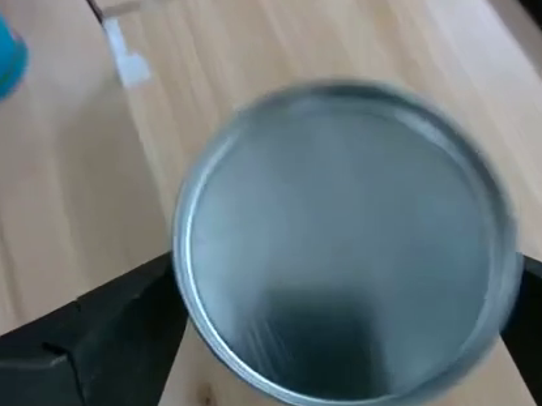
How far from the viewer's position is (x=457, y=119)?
0.651 ft

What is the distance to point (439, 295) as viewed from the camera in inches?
3.37

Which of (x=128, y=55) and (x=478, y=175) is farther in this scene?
(x=128, y=55)

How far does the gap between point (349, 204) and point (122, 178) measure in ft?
0.601

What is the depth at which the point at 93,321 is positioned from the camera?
0.231 feet

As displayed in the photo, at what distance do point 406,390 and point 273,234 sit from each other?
0.041m

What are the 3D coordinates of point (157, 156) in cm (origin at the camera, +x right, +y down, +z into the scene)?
(-5.1, -2.2, 20.0)

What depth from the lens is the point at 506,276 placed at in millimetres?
84

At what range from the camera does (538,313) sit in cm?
8.1

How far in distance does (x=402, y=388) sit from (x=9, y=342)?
67 millimetres

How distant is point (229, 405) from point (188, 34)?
184mm

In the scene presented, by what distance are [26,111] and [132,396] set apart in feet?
0.783

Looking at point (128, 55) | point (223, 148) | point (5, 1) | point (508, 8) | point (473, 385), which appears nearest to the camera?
point (223, 148)

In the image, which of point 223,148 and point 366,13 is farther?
point 366,13

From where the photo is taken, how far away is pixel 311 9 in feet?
0.735

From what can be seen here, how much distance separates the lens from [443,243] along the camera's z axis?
0.290 feet

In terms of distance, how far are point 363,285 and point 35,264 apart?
0.664ft

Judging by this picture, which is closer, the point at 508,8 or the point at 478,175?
the point at 478,175

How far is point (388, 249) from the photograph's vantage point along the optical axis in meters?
0.090

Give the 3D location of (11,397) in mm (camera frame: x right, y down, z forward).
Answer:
(-30, 23, 52)

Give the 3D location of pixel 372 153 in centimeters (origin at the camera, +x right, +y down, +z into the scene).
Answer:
(2.3, -1.1, 9.5)

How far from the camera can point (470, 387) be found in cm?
15.6

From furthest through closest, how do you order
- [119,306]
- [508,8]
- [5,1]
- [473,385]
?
[5,1], [508,8], [473,385], [119,306]
